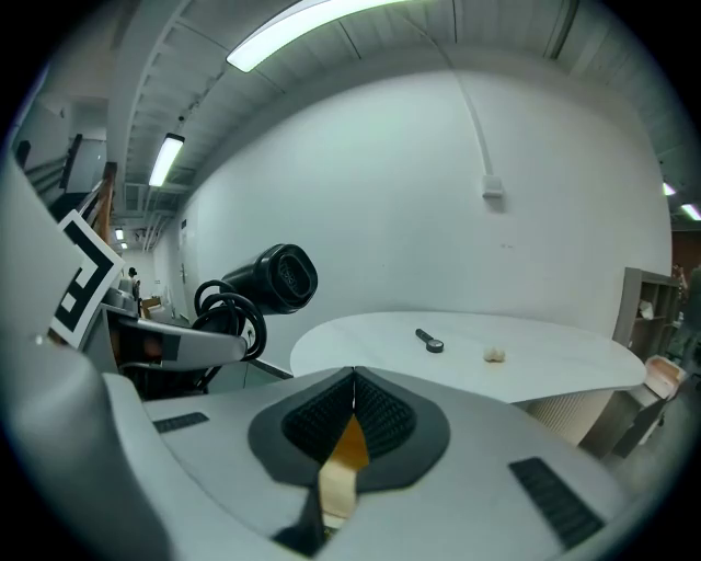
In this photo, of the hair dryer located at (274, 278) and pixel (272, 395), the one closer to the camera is pixel (272, 395).
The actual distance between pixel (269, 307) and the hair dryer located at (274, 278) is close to 3.0cm.
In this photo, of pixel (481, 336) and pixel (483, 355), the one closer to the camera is pixel (483, 355).
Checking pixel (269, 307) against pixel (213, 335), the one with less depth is pixel (213, 335).
